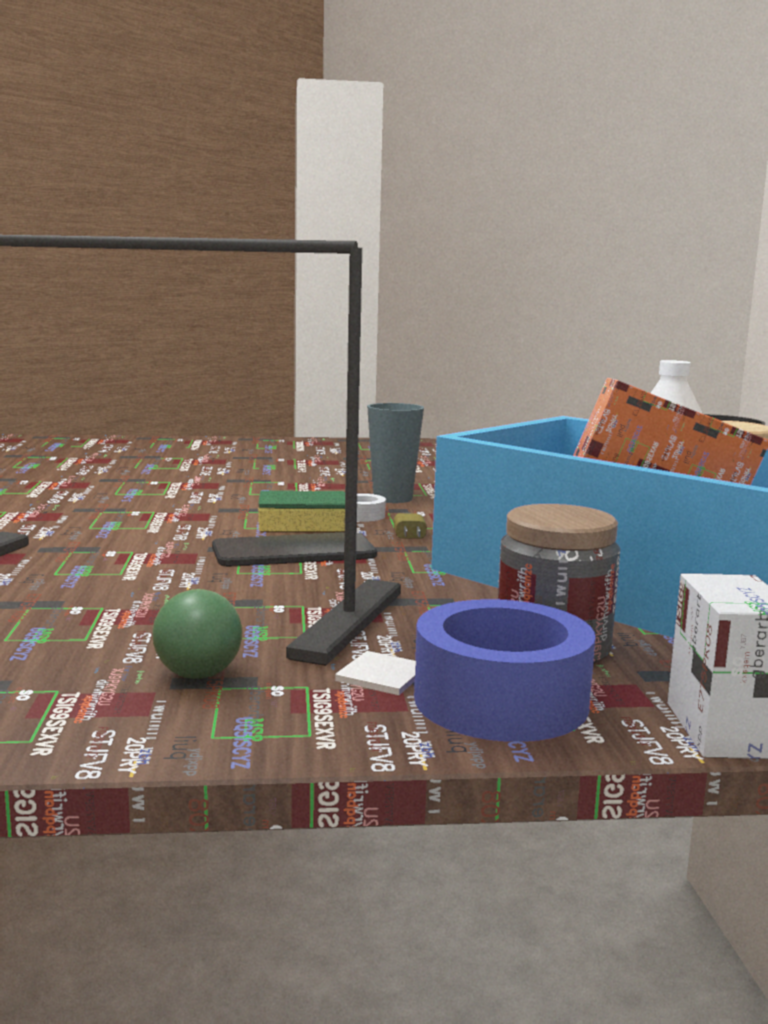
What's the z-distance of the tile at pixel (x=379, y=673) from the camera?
0.632m
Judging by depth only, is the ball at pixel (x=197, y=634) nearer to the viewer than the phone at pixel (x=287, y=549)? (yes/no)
Yes
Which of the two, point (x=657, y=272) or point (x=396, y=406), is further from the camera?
Point (x=657, y=272)
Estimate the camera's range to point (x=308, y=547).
0.902m
